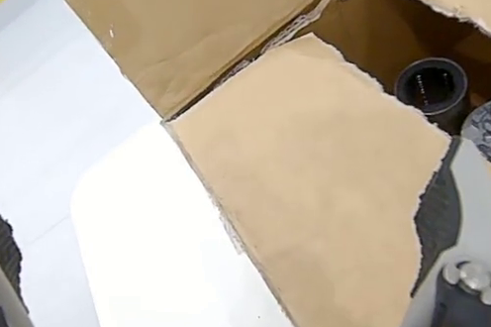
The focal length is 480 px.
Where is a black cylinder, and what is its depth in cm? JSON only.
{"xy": [428, 85], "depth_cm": 35.2}
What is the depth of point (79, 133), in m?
1.777
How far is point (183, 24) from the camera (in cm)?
33.6
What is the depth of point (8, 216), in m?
1.717
